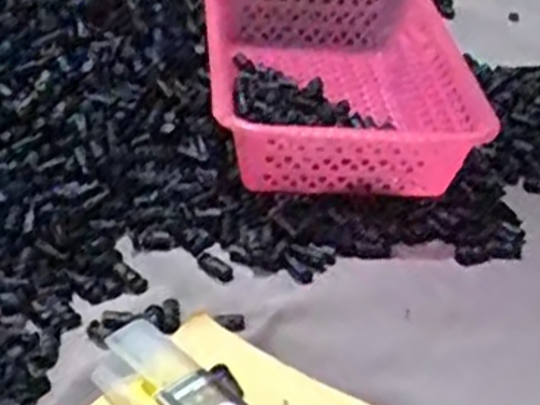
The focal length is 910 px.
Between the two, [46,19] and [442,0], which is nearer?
[46,19]

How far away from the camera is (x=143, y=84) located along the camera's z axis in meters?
0.755

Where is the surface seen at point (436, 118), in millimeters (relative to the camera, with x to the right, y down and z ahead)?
(140, -71, 762)

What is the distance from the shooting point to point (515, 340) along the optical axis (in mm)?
709

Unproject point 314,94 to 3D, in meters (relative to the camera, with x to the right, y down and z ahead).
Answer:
(0.039, -0.095, 0.798)

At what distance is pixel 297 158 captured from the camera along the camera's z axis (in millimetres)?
675

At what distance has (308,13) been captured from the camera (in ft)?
2.902

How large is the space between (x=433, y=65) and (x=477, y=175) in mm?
100

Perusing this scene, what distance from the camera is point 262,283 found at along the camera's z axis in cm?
63.7

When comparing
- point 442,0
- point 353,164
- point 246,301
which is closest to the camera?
point 246,301

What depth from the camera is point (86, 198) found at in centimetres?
67.1

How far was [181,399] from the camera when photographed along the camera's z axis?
50.2 centimetres

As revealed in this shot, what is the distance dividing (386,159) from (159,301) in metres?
0.199

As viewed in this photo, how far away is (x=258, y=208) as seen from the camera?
26.61 inches

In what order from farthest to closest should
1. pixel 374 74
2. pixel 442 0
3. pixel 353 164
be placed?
pixel 442 0
pixel 374 74
pixel 353 164

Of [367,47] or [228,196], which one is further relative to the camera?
[367,47]

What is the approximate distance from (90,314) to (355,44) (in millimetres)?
424

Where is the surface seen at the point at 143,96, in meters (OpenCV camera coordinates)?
(-0.104, -0.087, 0.748)

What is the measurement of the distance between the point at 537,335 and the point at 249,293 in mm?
264

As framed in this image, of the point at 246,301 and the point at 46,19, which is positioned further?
the point at 46,19

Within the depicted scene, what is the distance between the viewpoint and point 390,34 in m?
0.873

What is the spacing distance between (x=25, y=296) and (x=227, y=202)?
163 mm

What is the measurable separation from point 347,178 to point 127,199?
0.170 m
